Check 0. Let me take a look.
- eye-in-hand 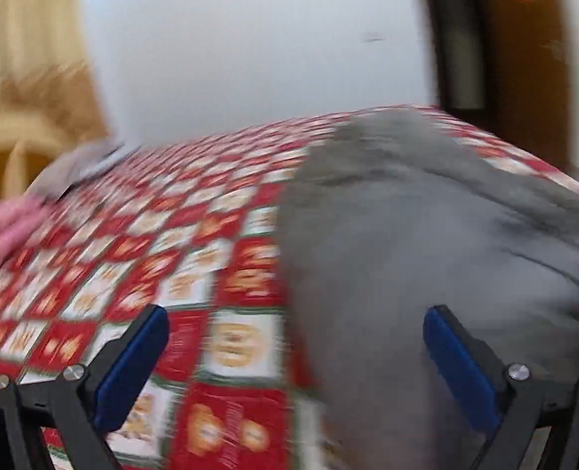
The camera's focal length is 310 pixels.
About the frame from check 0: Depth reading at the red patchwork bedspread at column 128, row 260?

~0.47 metres

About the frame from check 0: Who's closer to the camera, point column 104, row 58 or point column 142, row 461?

point column 142, row 461

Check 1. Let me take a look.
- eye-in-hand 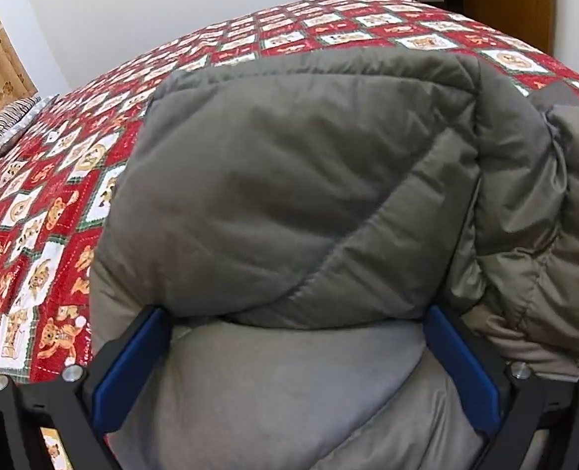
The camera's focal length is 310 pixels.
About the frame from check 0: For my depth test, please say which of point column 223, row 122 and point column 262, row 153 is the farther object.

point column 223, row 122

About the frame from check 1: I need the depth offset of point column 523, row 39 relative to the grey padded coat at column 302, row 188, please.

~1.24 metres

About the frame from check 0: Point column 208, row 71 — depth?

~2.03 metres

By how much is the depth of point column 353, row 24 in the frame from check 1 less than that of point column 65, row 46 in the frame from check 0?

0.76 metres

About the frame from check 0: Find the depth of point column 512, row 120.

~2.05 metres

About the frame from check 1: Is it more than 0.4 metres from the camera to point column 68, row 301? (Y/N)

N

